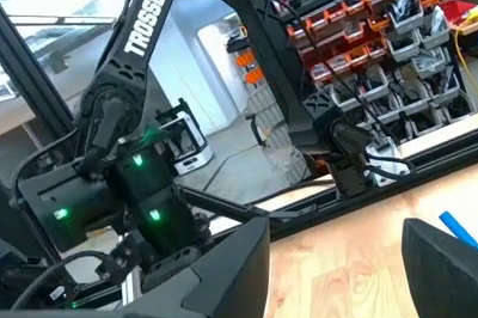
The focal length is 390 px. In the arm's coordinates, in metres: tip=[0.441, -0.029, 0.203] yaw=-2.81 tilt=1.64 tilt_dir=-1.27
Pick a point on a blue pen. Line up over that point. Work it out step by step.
Blue pen: at (447, 218)
Going straight down, the gripper lands: below the picture
Gap right in the picture ≈ 0.055 m
Gap up in the picture ≈ 0.122 m
Picture right, in the arm's axes = (cos(yaw), sin(yaw)) = (cos(-2.81), sin(-2.81)) = (-0.946, -0.326)
Picture up, in the arm's axes = (-sin(yaw), cos(yaw)) = (0.326, -0.946)
Move = gap right × picture right + gap up × picture up = 0.055 × (-0.946, -0.326) + 0.122 × (0.326, -0.946) = (-0.012, -0.133) m
New position = tip + move = (0.441, -0.029) + (-0.012, -0.133) = (0.429, -0.162) m
Distance to move = √((-0.012)² + (-0.133)²) = 0.134 m
Already lined up (within 0.02 m)? 0.134 ≥ 0.02, so no
